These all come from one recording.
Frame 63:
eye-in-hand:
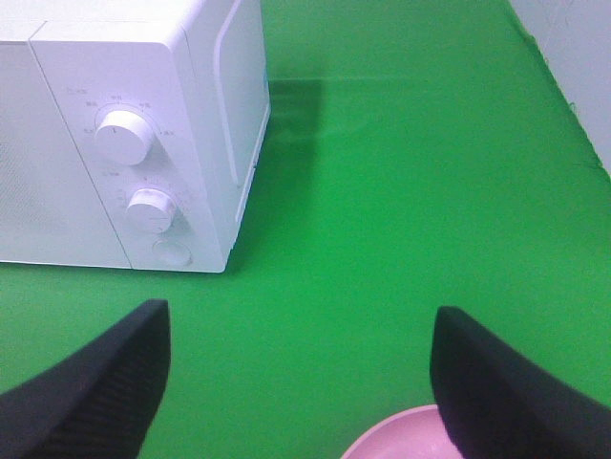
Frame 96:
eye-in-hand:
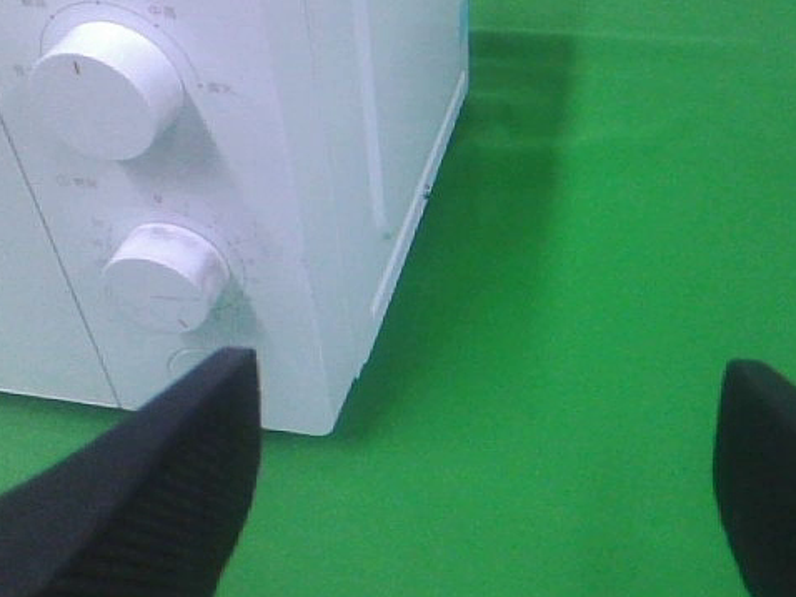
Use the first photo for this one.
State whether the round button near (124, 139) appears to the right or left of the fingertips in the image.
Left

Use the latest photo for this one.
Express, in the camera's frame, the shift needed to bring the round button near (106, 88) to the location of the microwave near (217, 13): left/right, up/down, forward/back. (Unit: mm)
Right 31 mm, up 21 mm, back 1 mm

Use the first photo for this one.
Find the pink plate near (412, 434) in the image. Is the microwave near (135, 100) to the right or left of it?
Left

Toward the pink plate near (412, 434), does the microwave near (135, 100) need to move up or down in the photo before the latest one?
Down

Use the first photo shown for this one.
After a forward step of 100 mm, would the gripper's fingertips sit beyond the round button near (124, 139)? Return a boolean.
False

